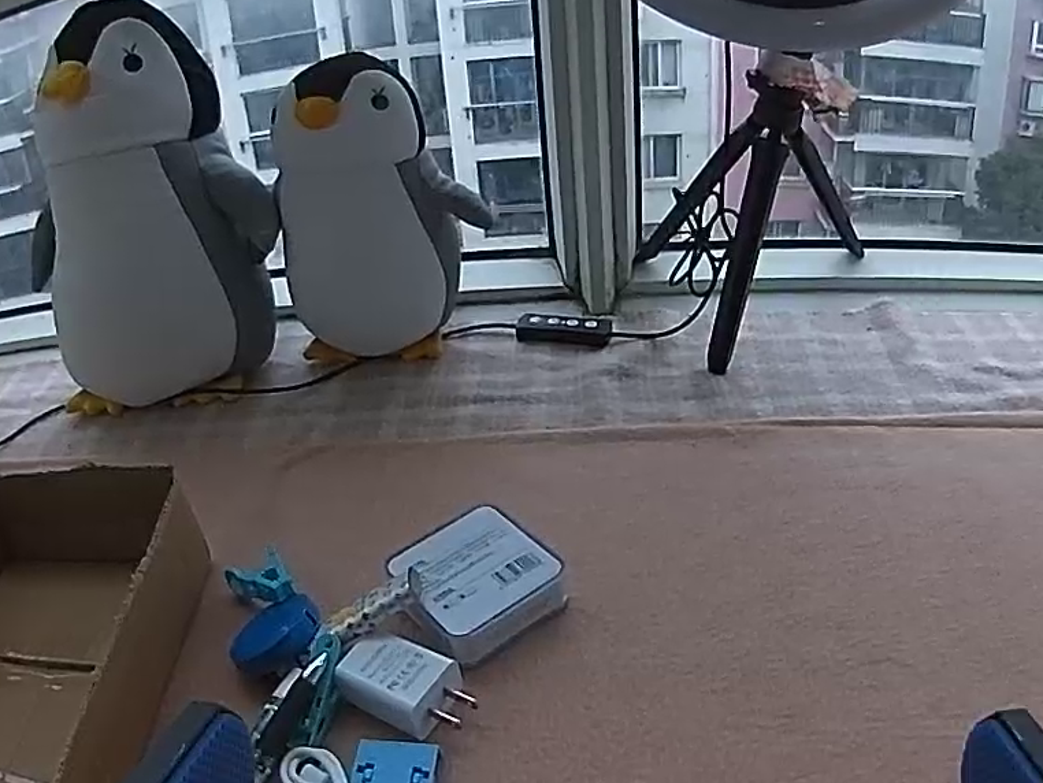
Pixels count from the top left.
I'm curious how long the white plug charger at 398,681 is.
0.055 m.

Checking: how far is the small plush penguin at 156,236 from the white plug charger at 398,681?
0.360 m.

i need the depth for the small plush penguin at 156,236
0.499 m.

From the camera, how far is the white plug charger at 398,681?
0.351 m.

